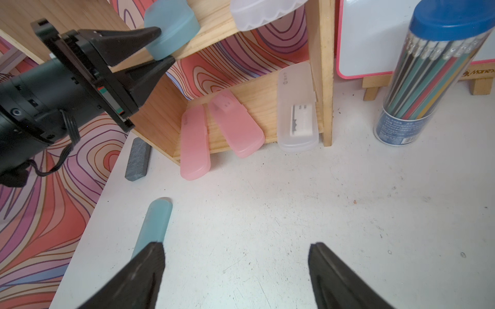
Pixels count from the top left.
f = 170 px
Prompt: From this vantage point, how far off is the pink case located at [241, 131]?
Response: 390 millimetres.

Prompt: Q: lateral offset of the pink case located at [241, 131] from the end effector's fingertips.
Response: Right by 2 millimetres.

